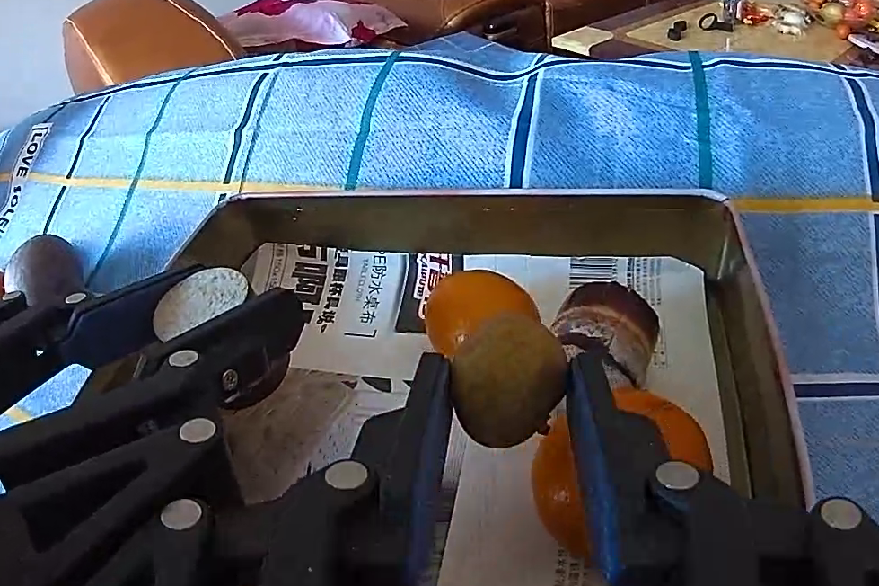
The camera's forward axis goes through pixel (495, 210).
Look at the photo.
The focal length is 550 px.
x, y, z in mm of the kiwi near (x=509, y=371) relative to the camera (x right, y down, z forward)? 1, 30, 112
